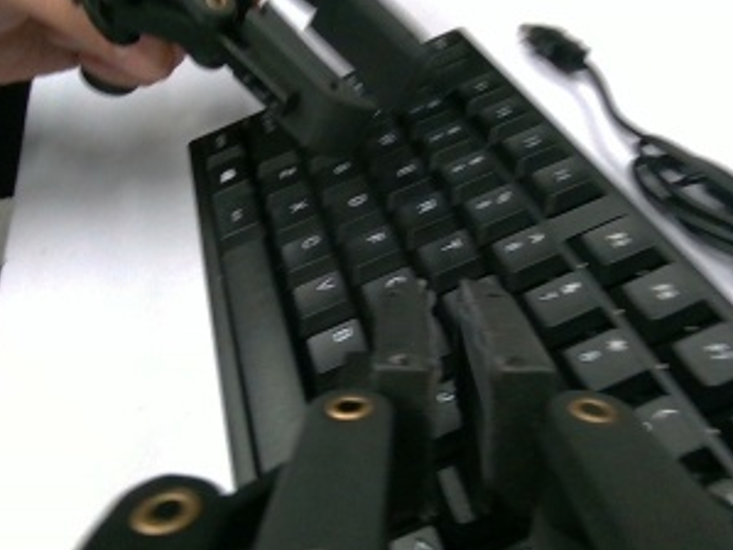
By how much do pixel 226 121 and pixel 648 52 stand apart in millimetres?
189

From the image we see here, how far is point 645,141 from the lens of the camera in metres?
0.177

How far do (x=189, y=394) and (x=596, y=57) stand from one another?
210 millimetres

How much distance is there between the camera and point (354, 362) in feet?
0.280

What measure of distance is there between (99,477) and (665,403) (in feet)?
0.499

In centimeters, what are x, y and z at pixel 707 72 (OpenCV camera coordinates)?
(13.3, -7.9, 20.3)

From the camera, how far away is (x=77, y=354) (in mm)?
189

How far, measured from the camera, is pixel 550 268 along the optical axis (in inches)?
5.56

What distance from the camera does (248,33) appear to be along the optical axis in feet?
0.480

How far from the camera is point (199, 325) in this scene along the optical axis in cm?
18.3

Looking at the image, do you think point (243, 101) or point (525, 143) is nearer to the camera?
point (525, 143)

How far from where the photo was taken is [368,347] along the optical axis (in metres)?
0.140

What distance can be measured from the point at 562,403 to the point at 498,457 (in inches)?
0.48

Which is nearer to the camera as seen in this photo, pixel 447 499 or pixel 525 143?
pixel 447 499

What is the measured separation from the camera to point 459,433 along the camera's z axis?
0.328 feet

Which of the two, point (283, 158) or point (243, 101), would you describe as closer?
point (283, 158)

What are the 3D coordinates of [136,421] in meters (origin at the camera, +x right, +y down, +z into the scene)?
(-0.071, 0.045, 0.165)
